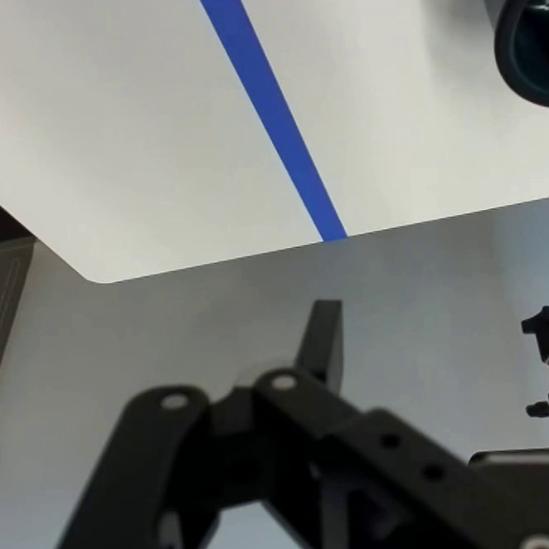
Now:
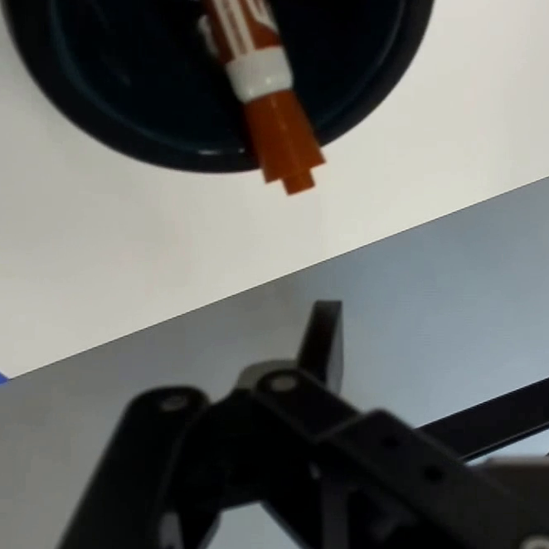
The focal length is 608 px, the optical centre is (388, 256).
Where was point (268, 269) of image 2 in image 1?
[523, 192]
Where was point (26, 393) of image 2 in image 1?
[276, 286]
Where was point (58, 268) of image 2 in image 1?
[403, 165]
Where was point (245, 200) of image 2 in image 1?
[525, 138]
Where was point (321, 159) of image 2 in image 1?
out of view
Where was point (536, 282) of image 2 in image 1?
out of view
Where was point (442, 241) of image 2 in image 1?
out of view
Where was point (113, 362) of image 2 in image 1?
[341, 275]
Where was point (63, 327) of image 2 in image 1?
[389, 207]
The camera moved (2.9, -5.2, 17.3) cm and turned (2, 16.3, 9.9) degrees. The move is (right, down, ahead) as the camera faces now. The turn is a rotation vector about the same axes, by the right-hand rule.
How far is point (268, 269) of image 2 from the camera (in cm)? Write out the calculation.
Match in image 1: (523, 192)
Lens distortion: small
Corrected for the turn = (523, 192) rotated by (-2, -16.3, -9.9) degrees = (338, 208)
Disparity in x = 338 - 268 = 70 px
Pixels from centre = 338 - 388 = -50 px
Depth = (focal length · move right - pixels from centre · move ahead) / disparity = (608 · 2.9 - (-50) · 17.3) / 70 = (1763.2 - (-865)) / 70 = 2628.2 / 70 = 37.5 cm
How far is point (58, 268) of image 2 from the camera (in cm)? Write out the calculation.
Match in image 1: (403, 165)
Lens distortion: small
Corrected for the turn = (403, 165) rotated by (-2, -16.3, -9.9) degrees = (213, 198)
Disparity in x = 213 - 58 = 155 px
Pixels from centre = 213 - 388 = -175 px
Depth = (focal length · move right - pixels from centre · move ahead) / disparity = (608 · 2.9 - (-175) · 17.3) / 155 = (1763.2 - (-3027.5)) / 155 = 4790.7 / 155 = 30.9 cm
